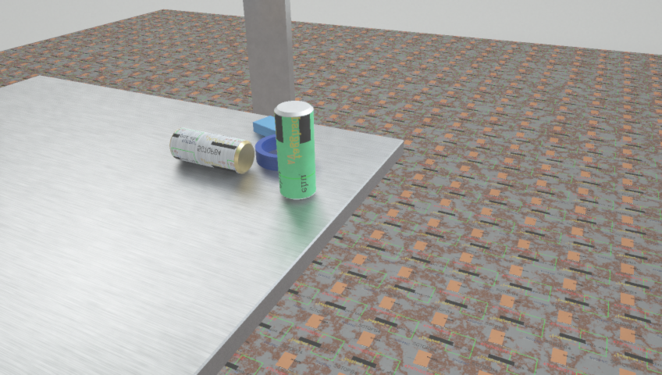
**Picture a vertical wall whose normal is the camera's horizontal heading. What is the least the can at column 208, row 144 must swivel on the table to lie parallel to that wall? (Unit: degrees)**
26

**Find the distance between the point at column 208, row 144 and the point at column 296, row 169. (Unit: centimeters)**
17.5

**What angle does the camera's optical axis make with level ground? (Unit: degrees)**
29

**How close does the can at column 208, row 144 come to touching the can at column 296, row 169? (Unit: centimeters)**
7.7

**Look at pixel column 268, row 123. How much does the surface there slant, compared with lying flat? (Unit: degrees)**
1

